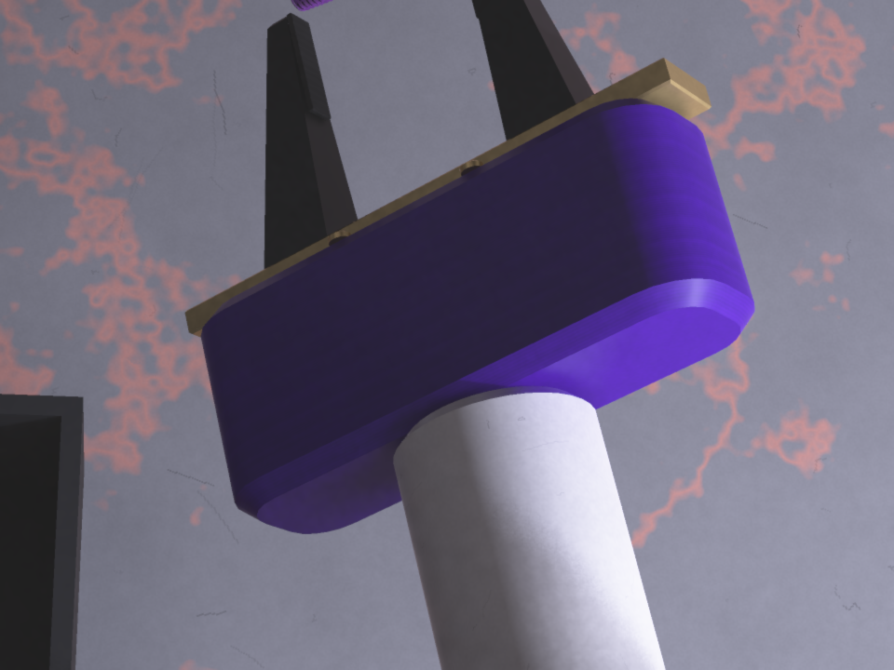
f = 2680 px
Let me know the depth of the spot at (642, 174).
Answer:
51.8 centimeters
how far past the spot at (496, 368) is the spot at (12, 550), depth-wise
Answer:
23.6 centimeters
please estimate depth for the spot at (8, 569)
Answer:
75.8 centimeters
Can you see whether the spot at (774, 617) or the spot at (391, 377) is farther from the camera?
Answer:
the spot at (774, 617)
What's the range from the camera to the spot at (474, 170)?
Answer:
54.2 centimeters
Judging from the image, how far is the spot at (391, 377) from the spot at (642, 174)?
Answer:
6.6 centimeters
